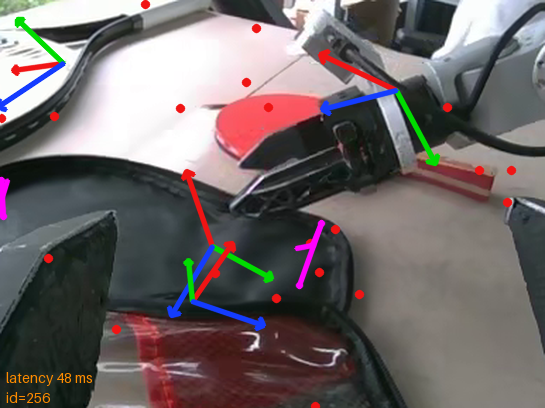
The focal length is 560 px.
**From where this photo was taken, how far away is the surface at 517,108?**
32.6 cm

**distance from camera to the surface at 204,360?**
25.3 cm

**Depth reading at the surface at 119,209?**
36.4 cm

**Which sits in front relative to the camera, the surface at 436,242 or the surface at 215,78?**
the surface at 436,242

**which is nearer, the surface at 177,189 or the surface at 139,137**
the surface at 177,189

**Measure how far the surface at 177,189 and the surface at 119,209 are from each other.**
4.4 cm

